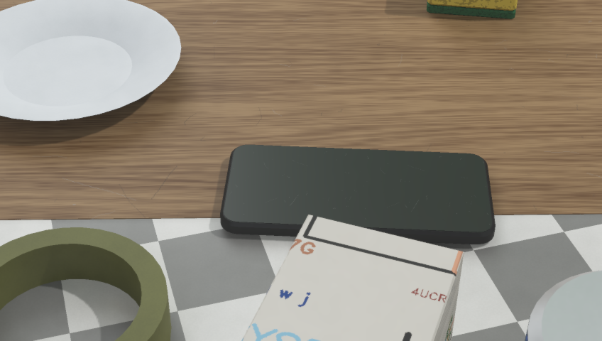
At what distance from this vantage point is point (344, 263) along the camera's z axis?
400 millimetres

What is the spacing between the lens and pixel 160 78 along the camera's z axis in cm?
63.1

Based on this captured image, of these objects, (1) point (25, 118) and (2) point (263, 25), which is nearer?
(1) point (25, 118)

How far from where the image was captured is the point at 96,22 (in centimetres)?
69.4

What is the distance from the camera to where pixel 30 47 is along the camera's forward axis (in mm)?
679

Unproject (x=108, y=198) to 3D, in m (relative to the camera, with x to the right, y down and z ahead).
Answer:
(-0.105, 0.015, 0.569)

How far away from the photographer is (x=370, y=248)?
40.7 centimetres

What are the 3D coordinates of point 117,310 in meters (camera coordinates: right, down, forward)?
(-0.089, 0.067, 0.505)

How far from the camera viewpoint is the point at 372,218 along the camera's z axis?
0.55 metres

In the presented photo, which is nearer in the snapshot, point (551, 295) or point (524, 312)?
point (551, 295)

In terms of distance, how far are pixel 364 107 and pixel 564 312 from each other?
29.8 centimetres

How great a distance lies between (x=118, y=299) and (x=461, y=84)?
26.6 cm

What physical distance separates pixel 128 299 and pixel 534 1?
0.38 metres

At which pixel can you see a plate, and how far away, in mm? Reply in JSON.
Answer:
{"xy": [81, 57], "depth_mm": 671}

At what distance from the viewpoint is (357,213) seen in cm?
54.8

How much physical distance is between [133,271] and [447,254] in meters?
0.16

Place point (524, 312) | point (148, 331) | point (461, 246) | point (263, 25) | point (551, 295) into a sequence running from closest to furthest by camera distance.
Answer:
point (551, 295) < point (148, 331) < point (524, 312) < point (461, 246) < point (263, 25)

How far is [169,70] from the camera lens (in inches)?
25.08
